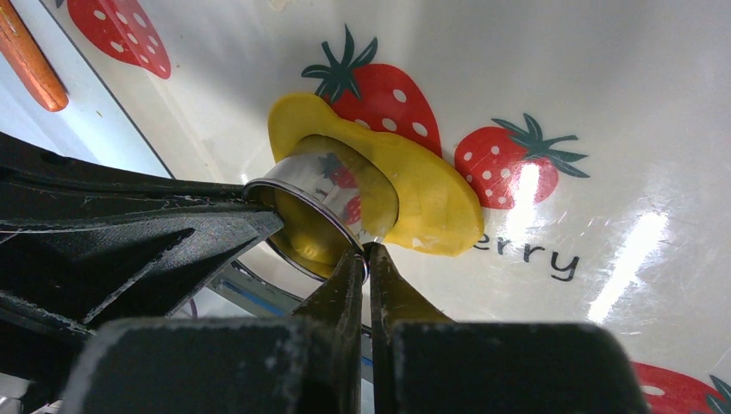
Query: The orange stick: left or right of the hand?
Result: left
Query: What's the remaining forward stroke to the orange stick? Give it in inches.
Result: approximately 6 inches
